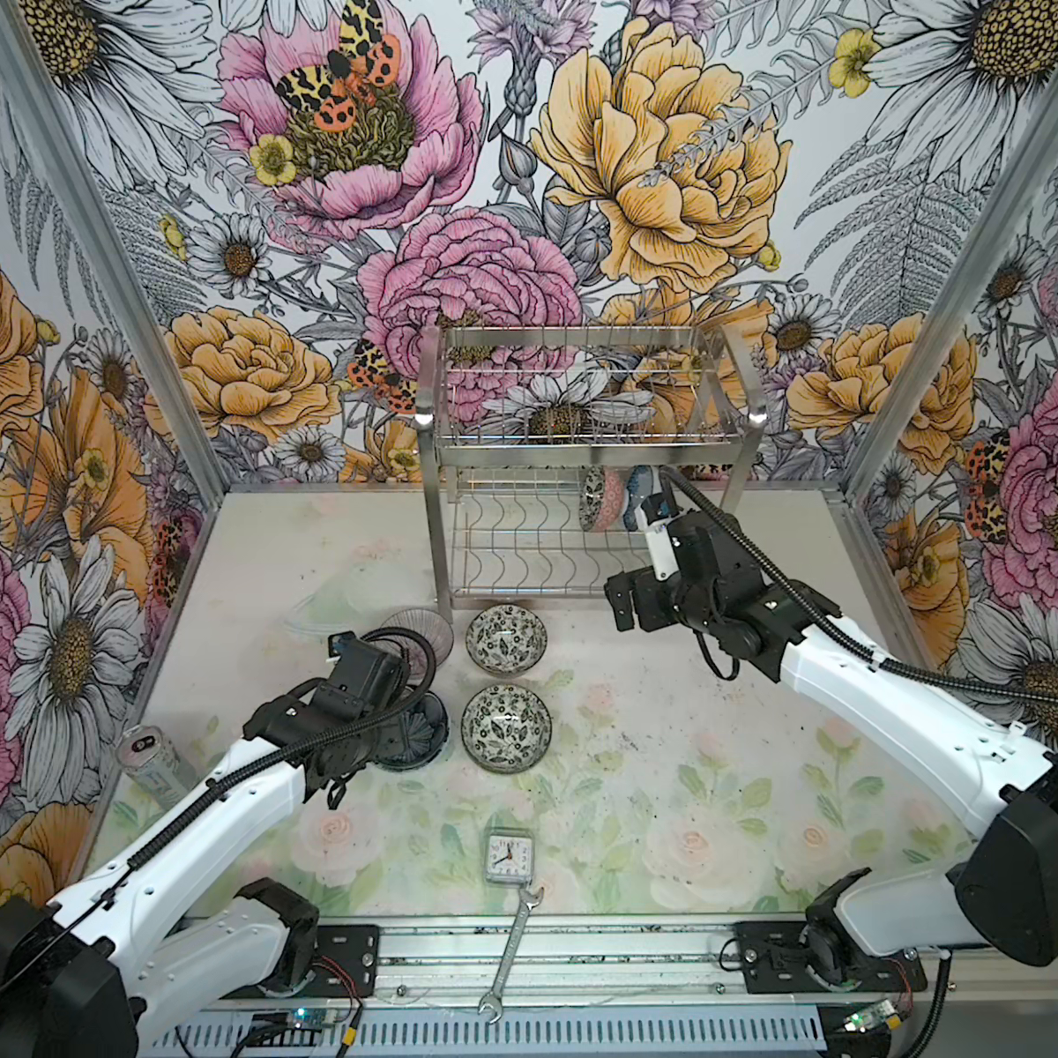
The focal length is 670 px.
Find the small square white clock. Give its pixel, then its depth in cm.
(510, 849), 81.4 cm
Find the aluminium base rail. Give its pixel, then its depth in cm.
(415, 991), 74.3 cm
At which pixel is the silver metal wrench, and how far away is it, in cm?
(526, 903), 79.0 cm
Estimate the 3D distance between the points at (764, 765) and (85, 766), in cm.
90.6
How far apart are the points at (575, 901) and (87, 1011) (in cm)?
54.8
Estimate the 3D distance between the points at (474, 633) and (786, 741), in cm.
46.3
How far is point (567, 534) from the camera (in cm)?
111.8
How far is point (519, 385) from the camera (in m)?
1.102
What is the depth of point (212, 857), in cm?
48.0
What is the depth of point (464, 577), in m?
1.074
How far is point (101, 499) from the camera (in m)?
0.918
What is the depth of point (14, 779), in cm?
75.7
